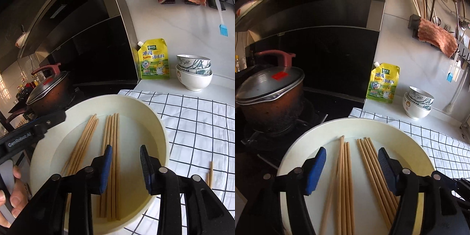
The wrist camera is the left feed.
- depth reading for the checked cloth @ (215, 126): 19.3 cm
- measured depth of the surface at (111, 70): 46.7 cm
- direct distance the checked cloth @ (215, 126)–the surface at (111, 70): 44.7 cm
